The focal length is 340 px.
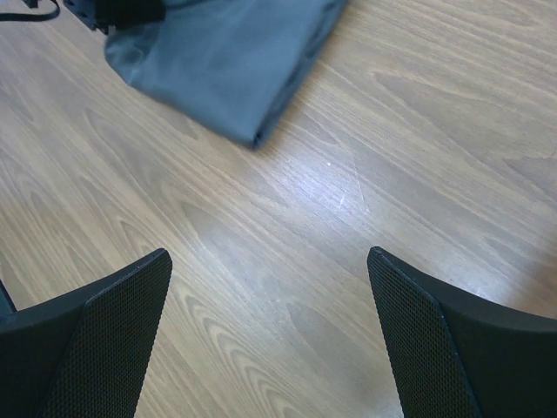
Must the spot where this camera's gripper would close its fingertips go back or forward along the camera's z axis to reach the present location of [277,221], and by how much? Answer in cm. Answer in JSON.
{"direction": "forward", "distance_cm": 17.2}

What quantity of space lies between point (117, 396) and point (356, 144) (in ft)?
0.864

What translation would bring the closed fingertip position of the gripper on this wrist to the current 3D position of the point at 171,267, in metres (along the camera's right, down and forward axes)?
(-0.043, 0.006, 0.004)

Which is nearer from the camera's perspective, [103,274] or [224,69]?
[224,69]

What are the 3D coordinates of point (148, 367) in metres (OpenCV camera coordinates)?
(-0.133, 0.158, 0.341)

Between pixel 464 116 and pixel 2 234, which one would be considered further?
pixel 2 234

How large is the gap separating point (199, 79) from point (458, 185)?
0.275 m

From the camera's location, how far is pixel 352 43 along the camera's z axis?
0.328 m

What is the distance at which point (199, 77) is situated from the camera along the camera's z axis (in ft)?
1.201

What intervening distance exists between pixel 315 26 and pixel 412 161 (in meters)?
0.160

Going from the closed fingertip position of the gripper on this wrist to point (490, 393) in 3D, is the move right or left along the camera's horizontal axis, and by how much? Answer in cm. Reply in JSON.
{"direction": "right", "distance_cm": 4.6}

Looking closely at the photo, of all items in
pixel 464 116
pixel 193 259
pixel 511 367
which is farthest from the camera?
pixel 193 259

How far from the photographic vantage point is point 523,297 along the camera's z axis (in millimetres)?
240

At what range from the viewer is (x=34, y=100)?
500 millimetres

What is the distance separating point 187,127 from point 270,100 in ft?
0.366

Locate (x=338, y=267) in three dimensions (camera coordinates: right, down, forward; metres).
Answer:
(0.049, 0.049, 0.292)

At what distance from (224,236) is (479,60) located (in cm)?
27.5

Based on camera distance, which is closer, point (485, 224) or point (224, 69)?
point (485, 224)

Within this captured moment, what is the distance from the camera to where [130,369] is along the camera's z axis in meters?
0.110

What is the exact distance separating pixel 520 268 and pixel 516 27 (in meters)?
0.195

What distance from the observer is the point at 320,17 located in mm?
326

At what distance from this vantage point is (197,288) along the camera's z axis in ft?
1.109

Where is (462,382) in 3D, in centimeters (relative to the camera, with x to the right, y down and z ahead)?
(3.9, 3.7, 7.3)

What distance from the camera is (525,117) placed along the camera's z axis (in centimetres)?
26.2

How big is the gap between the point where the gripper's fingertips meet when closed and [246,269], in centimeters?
17.9

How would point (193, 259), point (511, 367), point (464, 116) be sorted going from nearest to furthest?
1. point (511, 367)
2. point (464, 116)
3. point (193, 259)

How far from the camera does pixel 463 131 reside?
27.6 cm
